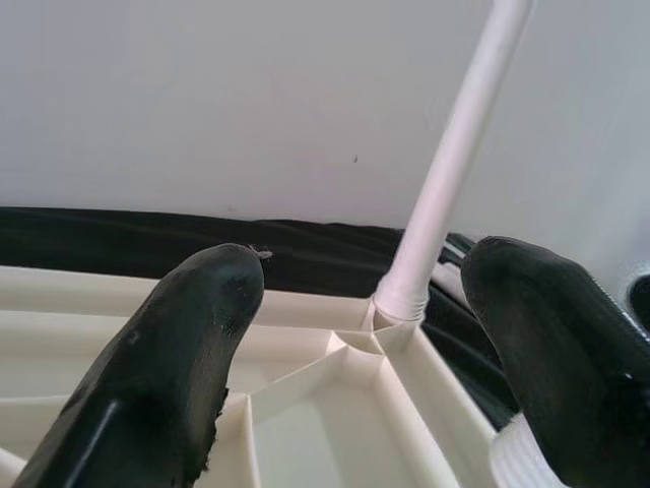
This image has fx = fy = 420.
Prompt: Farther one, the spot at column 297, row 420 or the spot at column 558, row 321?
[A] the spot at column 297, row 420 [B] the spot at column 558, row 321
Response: A

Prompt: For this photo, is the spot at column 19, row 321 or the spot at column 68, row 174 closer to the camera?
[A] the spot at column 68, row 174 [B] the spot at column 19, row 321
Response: B

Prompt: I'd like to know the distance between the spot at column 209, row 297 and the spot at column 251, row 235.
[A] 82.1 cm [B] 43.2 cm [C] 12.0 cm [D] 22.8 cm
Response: B

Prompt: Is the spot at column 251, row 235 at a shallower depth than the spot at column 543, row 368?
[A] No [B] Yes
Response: A

